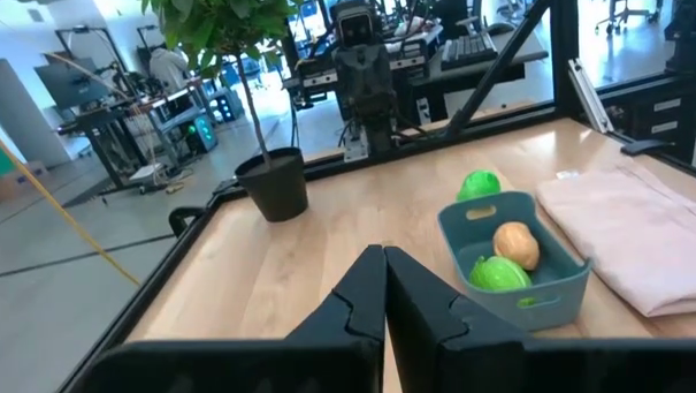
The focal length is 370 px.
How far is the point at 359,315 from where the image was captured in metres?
0.07

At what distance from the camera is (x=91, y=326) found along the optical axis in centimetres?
213.4

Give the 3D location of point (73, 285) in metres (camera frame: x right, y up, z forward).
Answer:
(-1.997, -0.644, 2.695)

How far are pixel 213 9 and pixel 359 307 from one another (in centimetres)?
51.0

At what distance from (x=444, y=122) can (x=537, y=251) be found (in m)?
0.57

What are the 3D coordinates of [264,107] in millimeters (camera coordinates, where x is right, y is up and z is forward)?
(-1147, 1209, 5115)

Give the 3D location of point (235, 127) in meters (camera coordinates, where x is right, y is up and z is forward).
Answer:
(-1.697, 1.039, 5.638)

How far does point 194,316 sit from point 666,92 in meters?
0.90

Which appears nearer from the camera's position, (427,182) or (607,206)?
(607,206)

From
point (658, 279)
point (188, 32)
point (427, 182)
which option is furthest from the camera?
point (427, 182)

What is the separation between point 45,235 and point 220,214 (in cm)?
431.0

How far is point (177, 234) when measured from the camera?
2.417 ft

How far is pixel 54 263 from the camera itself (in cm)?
314.8

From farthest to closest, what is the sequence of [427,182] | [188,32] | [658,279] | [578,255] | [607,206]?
[427,182] > [188,32] > [607,206] > [578,255] > [658,279]

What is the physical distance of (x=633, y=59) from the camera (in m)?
3.22

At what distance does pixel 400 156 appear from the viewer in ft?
2.50

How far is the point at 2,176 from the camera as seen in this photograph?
17.175 feet

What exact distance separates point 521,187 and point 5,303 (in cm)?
359.9

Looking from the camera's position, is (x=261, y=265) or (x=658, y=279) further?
(x=261, y=265)

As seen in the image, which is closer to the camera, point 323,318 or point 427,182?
point 323,318

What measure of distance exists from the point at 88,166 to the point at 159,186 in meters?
1.89

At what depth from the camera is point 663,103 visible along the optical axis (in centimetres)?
70.3

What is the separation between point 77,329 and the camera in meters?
2.16
